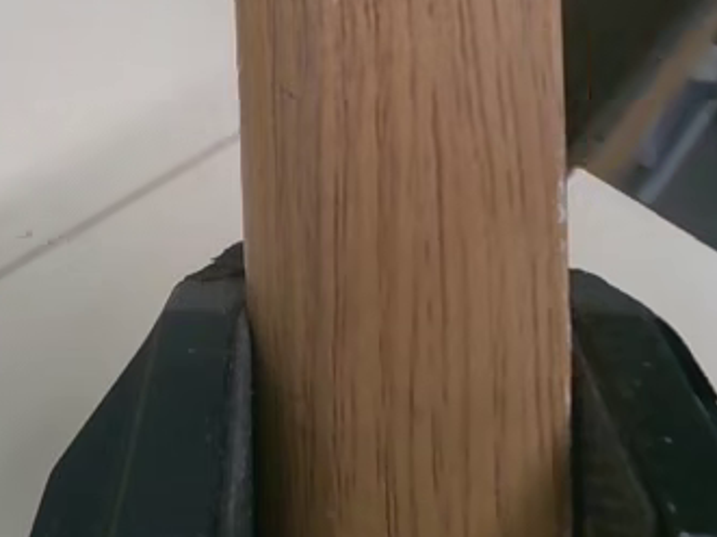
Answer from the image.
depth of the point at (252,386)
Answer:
about 0.081 meters
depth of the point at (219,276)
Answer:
about 0.092 meters
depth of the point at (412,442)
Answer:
about 0.073 meters
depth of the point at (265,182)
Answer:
about 0.080 meters
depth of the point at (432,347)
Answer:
about 0.073 meters
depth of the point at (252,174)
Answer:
about 0.083 meters
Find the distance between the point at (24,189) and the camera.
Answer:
about 0.343 meters
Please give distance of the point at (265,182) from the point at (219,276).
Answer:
about 0.016 meters
